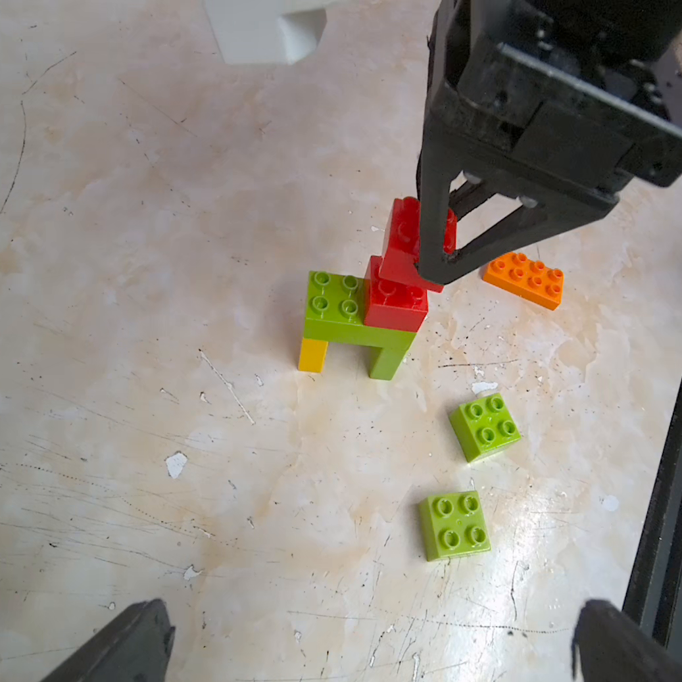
When a scanner sweeps this picture from top to bottom, does it reach the green brick at [453, 521] later than the orange brick at [514, 272]?
1: yes 2: no
1
Which side, right or left, should the arm veer to deliberately nudge the orange brick at [514, 272]?
1: left 2: right
2
